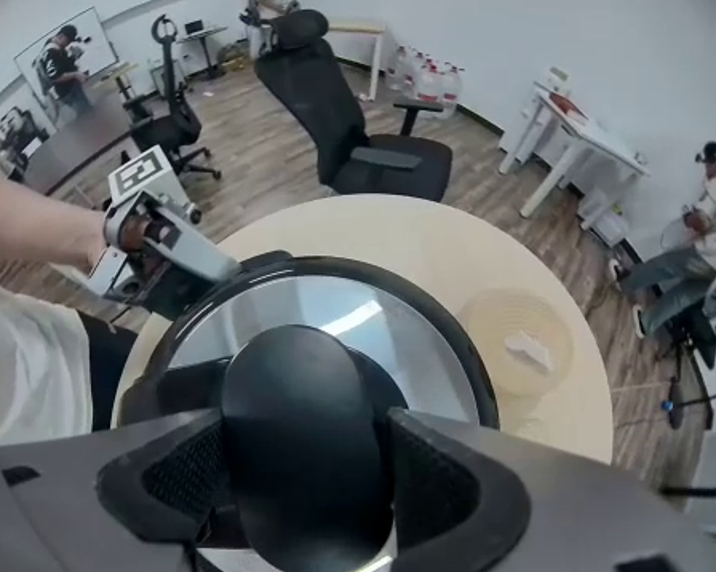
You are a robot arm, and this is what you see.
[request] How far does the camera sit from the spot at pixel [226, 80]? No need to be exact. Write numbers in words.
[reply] Two hundred sixty-five centimetres.
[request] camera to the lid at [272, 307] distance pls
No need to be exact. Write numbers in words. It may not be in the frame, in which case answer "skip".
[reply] Sixteen centimetres.
